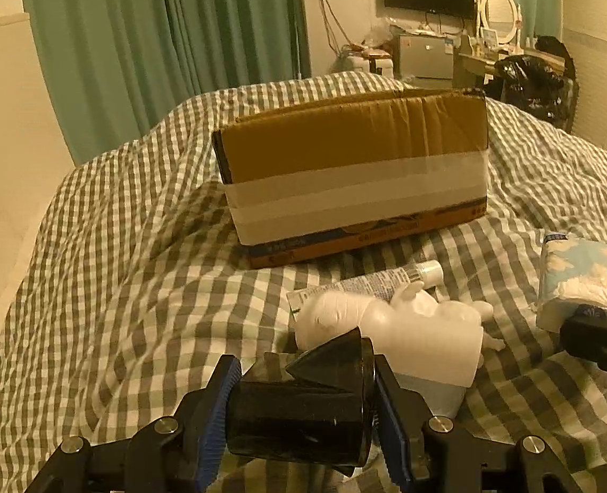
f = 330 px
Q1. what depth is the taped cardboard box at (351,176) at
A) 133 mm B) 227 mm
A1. B)

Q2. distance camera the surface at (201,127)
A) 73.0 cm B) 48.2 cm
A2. B)

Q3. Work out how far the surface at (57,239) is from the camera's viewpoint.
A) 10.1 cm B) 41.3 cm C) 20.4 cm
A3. B)

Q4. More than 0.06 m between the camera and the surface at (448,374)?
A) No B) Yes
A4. B)

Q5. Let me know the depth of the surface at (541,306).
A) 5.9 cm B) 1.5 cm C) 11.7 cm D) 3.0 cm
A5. C)

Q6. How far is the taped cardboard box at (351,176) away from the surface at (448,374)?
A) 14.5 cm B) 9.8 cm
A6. A)

